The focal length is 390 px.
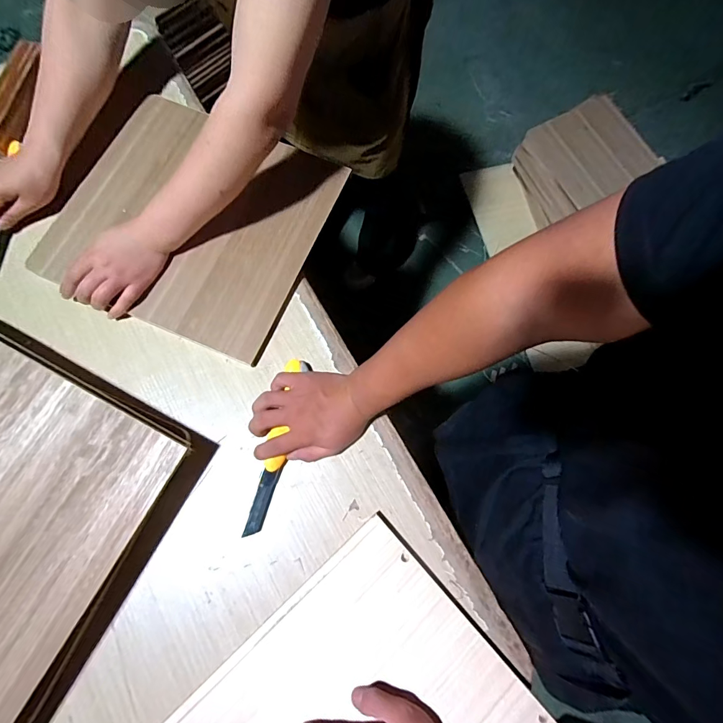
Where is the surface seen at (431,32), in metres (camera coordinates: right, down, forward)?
(0.303, -1.425, 1.675)

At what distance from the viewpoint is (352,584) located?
466mm

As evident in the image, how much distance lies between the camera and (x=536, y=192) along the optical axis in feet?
4.670

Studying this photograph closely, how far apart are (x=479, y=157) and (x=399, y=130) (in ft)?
3.610

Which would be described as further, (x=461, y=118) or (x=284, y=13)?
(x=461, y=118)

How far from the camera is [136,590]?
0.465 meters

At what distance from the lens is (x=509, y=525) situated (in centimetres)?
40.5

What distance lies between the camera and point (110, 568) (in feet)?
1.353

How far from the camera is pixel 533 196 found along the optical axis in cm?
143.9

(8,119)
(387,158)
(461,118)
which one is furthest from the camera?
(461,118)

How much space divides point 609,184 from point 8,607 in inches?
69.71

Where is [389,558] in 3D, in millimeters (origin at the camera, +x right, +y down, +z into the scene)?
(35, 240, 472)

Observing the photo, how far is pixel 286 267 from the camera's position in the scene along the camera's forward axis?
57.7 cm

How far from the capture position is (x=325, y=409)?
0.472 metres

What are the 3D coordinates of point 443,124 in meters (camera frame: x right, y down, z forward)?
(0.385, -1.110, 1.810)

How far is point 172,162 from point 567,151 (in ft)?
4.487

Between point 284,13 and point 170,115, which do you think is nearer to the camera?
point 284,13

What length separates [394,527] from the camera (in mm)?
494

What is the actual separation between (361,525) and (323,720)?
0.201 metres

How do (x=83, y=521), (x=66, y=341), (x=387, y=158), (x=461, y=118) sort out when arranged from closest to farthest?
(x=83, y=521) → (x=66, y=341) → (x=387, y=158) → (x=461, y=118)

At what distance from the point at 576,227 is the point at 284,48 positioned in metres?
0.361

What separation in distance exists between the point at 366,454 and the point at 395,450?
0.040m
